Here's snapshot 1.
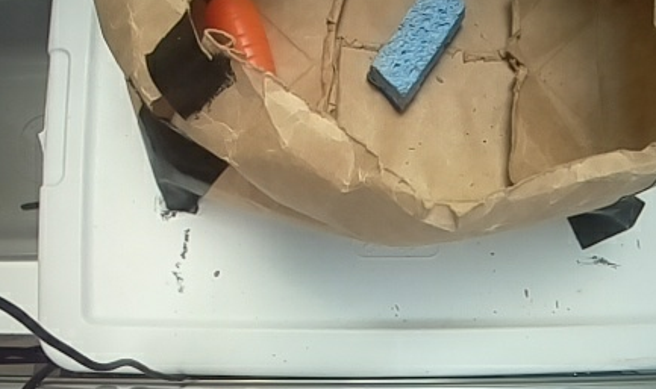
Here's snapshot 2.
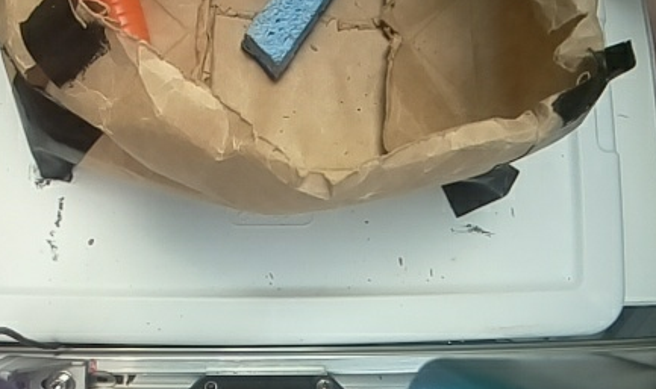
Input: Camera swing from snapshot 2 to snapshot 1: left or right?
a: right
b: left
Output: b
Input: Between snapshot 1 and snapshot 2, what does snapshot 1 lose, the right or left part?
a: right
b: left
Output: a
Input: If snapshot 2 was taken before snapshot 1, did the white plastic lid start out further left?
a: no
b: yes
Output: b
